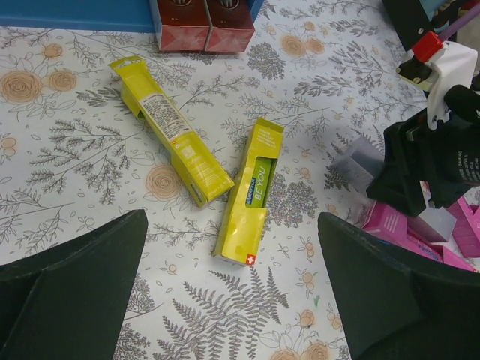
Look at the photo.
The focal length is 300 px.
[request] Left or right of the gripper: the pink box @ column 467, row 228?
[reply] Right.
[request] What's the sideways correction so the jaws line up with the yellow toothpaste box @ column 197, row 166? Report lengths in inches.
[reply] 1.4 in left.
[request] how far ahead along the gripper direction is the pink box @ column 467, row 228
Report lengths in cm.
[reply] 12.9 cm.
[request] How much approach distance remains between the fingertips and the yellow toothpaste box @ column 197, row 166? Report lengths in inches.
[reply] 4.8 in.
